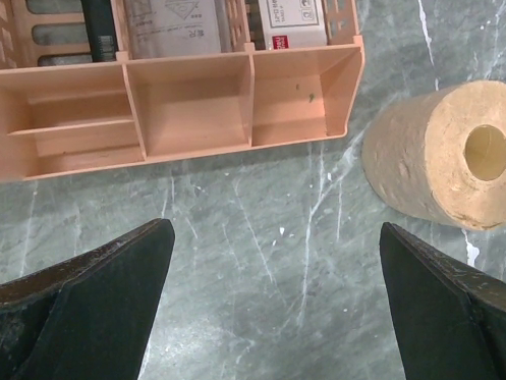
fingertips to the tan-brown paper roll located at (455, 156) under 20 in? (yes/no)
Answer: yes
